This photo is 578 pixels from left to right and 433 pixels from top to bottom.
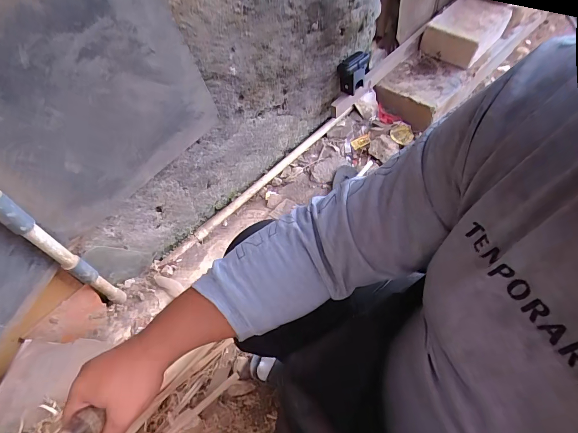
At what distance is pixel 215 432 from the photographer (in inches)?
26.54

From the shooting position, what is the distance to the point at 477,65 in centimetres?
122.4

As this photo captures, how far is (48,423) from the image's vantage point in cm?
67.7

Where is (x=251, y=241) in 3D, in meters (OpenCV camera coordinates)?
(-0.043, 0.029, 0.376)

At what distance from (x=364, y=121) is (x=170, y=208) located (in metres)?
0.743

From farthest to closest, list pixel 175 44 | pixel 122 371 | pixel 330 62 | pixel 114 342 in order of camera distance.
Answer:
1. pixel 330 62
2. pixel 114 342
3. pixel 175 44
4. pixel 122 371

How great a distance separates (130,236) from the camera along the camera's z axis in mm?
793

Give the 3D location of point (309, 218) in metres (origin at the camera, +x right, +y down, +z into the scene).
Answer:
(0.021, 0.002, 0.353)

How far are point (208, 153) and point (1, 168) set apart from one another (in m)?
0.414

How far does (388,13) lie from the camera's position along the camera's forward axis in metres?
1.159

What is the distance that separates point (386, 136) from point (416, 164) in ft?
2.993

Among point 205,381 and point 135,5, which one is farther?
point 205,381

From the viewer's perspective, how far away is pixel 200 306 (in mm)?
370

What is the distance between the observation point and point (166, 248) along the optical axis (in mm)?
901

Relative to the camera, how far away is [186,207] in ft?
2.879

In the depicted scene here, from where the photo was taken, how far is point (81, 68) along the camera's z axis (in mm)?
521

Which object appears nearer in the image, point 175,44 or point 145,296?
point 175,44

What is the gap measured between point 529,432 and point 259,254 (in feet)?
0.835

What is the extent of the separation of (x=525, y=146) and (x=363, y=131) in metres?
0.985

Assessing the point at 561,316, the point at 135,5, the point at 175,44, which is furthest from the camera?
the point at 175,44

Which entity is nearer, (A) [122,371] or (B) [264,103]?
(A) [122,371]

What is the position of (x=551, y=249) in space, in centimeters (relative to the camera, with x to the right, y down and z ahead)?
(16.1, 2.0, 20.3)

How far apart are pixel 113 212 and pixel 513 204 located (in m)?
0.738
